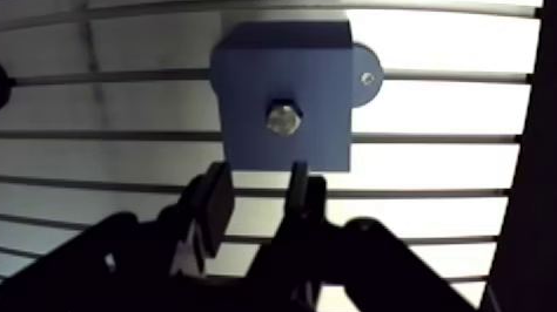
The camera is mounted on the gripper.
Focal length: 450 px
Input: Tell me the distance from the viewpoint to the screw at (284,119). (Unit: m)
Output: Maybe 0.24 m.
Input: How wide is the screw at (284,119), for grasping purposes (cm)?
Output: 2 cm
